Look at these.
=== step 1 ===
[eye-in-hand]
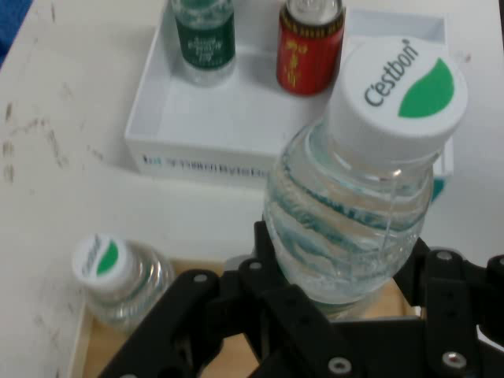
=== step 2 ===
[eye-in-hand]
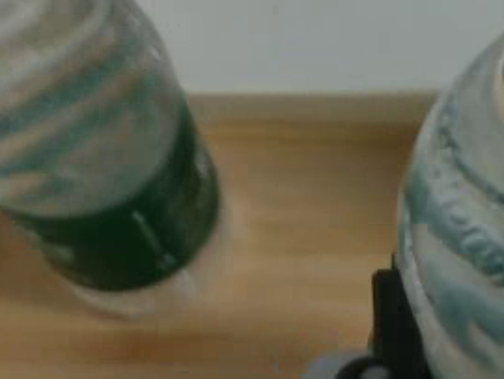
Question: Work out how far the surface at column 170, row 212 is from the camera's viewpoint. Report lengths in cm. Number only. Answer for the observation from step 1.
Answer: 49

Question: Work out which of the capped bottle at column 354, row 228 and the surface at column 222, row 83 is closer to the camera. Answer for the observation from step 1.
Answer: capped bottle at column 354, row 228

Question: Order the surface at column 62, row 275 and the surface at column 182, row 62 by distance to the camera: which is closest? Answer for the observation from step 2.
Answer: surface at column 62, row 275

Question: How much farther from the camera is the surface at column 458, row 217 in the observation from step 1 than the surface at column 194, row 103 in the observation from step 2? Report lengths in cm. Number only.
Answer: 8

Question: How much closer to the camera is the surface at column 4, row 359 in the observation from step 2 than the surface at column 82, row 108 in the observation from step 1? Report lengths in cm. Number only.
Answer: 15

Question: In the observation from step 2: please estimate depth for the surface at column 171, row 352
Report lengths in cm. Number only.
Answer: 38

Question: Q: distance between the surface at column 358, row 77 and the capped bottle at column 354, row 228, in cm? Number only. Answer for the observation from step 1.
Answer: 5

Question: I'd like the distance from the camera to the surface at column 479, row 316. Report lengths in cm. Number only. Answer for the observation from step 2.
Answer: 15

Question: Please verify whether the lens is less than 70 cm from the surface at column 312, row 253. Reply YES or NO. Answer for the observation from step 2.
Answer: YES.

